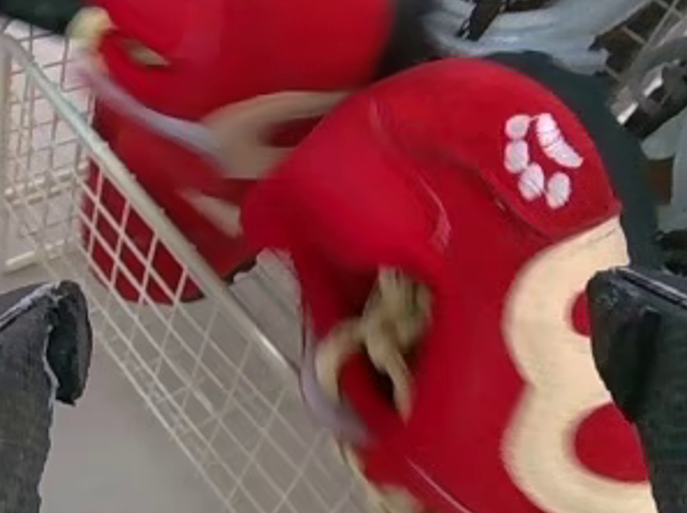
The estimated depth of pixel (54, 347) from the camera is 10 cm.
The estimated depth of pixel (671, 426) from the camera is 9 cm.
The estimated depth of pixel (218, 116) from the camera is 18 cm.
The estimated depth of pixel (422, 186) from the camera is 16 cm.
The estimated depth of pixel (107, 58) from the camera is 18 cm.
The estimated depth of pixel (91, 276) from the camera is 33 cm.
